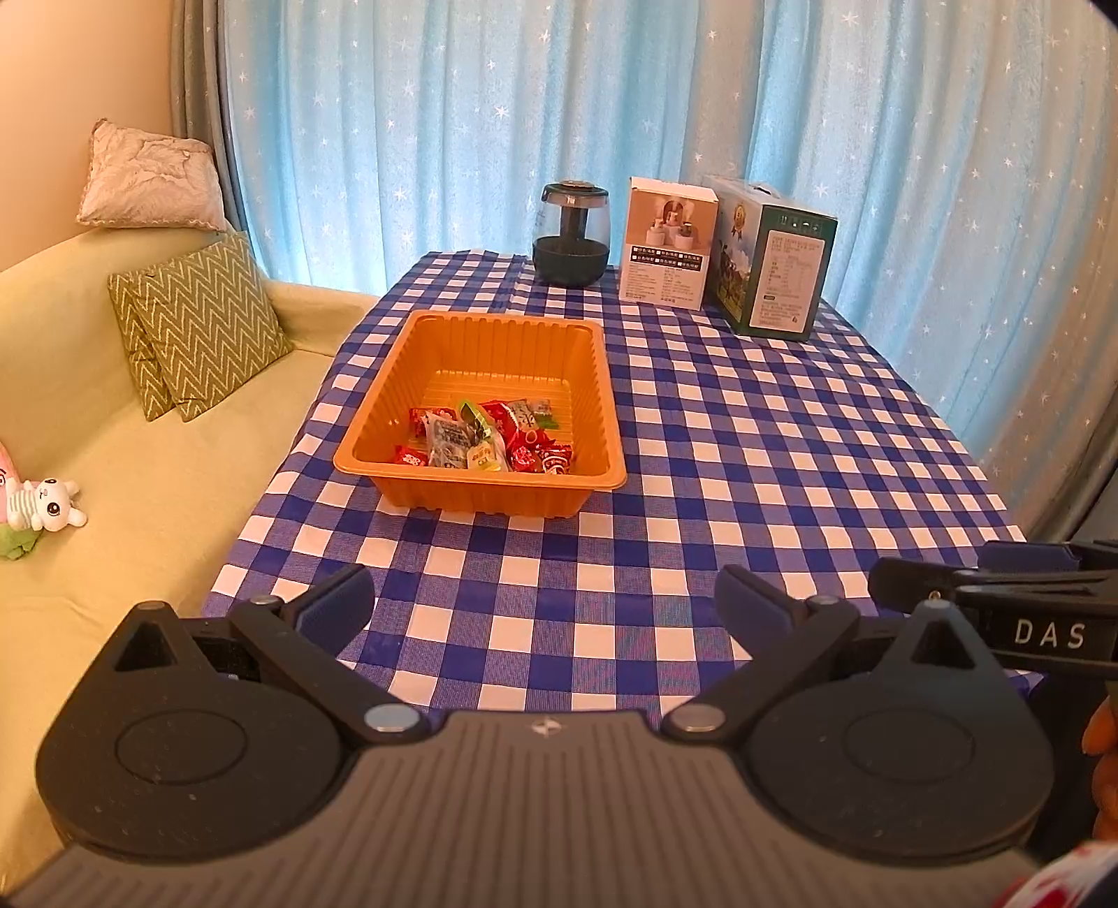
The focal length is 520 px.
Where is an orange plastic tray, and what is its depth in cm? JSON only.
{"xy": [448, 357], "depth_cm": 58.4}
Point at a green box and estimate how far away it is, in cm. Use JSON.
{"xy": [770, 256], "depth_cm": 65.4}
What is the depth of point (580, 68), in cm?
83.9
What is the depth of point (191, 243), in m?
1.05
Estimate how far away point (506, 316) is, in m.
0.57
